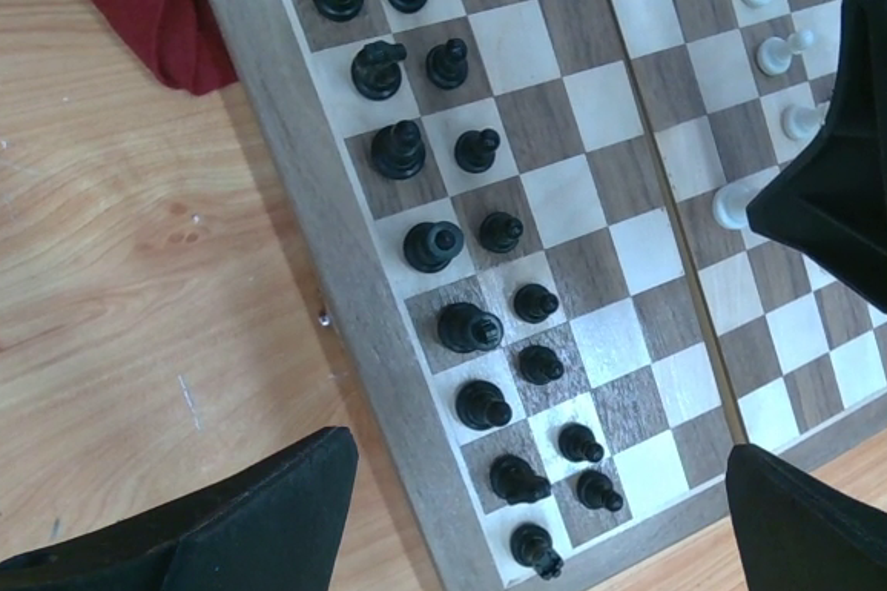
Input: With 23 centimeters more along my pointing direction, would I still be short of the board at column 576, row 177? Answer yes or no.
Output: No
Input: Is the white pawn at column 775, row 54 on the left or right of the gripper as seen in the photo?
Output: right
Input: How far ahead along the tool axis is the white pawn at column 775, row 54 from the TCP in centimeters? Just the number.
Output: 21.2
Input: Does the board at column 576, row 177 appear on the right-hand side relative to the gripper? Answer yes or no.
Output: Yes
